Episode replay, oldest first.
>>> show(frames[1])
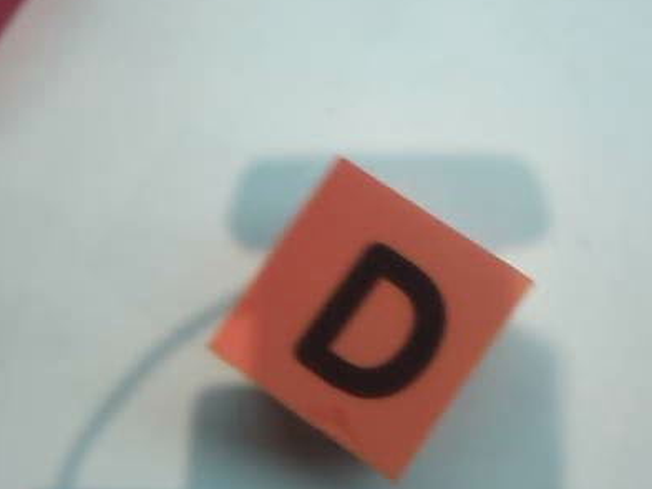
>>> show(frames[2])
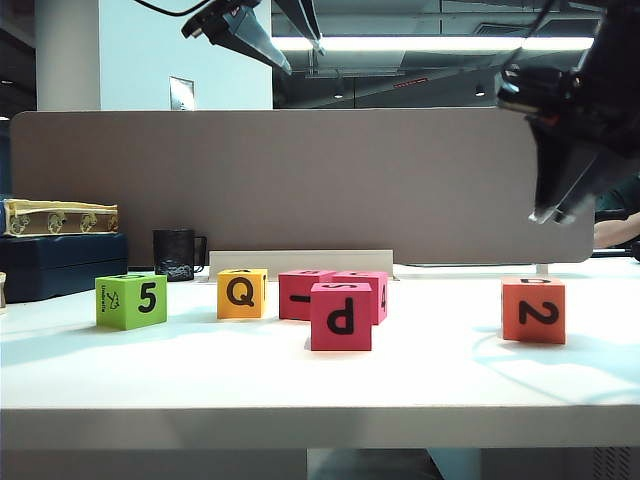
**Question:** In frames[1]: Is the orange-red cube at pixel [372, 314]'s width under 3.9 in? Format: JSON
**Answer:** {"value": true}

